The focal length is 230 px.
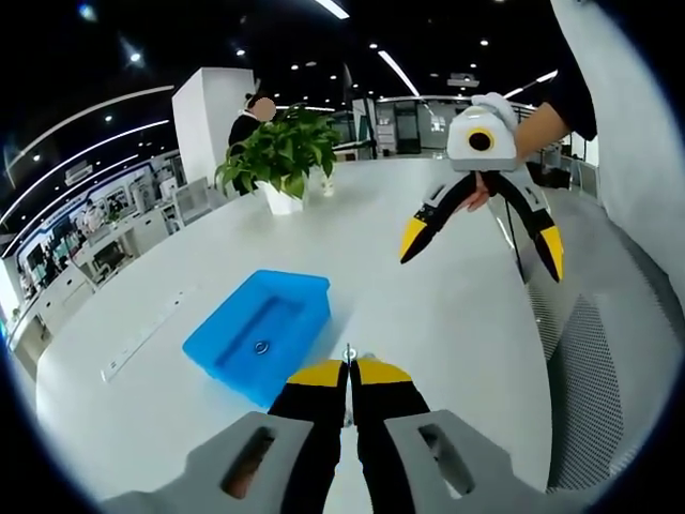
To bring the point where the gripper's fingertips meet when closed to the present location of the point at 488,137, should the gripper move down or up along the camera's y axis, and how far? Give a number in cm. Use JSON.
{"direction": "up", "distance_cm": 17.1}

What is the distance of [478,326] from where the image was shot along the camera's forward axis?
9.10 inches

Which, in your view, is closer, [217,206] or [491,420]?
[491,420]

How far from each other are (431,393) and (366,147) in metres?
1.966

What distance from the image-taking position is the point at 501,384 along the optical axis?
159 millimetres

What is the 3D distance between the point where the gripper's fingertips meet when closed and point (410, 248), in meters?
0.140

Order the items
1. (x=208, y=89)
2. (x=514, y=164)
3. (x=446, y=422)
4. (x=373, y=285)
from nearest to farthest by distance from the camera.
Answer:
(x=446, y=422) → (x=514, y=164) → (x=373, y=285) → (x=208, y=89)

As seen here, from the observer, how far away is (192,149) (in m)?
2.453

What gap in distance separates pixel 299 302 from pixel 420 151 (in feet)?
19.506

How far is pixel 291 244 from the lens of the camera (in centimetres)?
49.6

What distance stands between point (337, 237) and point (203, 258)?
1.168 feet

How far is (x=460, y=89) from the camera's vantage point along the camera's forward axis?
12.935 feet

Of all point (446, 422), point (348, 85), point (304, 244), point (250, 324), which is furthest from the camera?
point (348, 85)

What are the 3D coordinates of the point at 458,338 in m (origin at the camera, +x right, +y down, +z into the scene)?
(0.128, 0.092, 0.224)

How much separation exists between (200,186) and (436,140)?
5315mm

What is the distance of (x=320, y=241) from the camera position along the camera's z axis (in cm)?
48.9

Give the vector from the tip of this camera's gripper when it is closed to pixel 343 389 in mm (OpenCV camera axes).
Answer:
(-5, -5, -35)

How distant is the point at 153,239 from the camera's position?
1731 mm

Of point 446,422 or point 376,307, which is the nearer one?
point 446,422

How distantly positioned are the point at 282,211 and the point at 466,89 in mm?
6091

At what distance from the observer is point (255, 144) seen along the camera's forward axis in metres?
0.540

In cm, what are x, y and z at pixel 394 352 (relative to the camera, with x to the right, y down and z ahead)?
(5.2, 10.2, 22.6)

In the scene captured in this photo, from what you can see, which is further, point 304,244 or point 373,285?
point 304,244

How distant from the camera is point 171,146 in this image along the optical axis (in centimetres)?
378.8

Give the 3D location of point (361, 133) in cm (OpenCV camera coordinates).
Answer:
(12.5, -107.2, 173.1)

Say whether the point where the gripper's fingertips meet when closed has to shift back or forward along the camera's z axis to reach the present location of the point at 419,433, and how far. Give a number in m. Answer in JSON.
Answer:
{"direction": "back", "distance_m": 0.069}

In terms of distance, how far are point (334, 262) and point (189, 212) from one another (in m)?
2.389
